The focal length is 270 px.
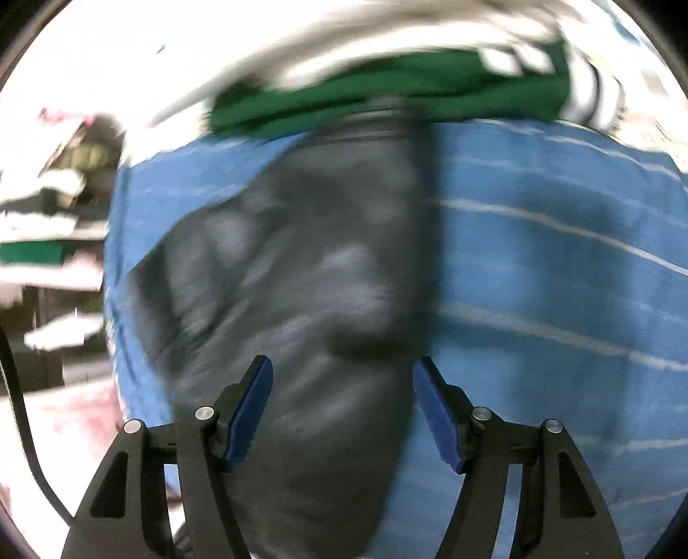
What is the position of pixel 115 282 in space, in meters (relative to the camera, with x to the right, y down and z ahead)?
(-0.357, -0.015, 0.301)

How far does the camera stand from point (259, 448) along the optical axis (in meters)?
0.171

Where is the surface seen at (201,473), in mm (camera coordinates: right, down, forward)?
(-34, 43, 45)

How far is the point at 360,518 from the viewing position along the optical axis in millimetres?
146

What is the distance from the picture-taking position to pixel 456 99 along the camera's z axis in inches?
4.30

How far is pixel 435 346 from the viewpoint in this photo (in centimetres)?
13.5

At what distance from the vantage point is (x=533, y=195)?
106mm

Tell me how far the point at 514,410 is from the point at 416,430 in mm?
59

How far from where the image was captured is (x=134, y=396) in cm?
28.6

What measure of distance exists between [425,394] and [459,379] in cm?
4.7

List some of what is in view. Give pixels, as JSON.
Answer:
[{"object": "garment", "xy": [310, 301]}, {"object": "green cloth", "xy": [401, 77]}, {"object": "sheet", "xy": [559, 280]}]

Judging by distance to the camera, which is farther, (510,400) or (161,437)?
(510,400)

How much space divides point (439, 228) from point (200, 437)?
0.139 meters

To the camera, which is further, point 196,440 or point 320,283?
point 320,283

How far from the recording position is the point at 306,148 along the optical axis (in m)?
0.153

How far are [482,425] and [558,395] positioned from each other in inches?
3.37

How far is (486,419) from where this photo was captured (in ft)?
0.215

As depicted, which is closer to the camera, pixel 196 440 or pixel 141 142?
pixel 196 440
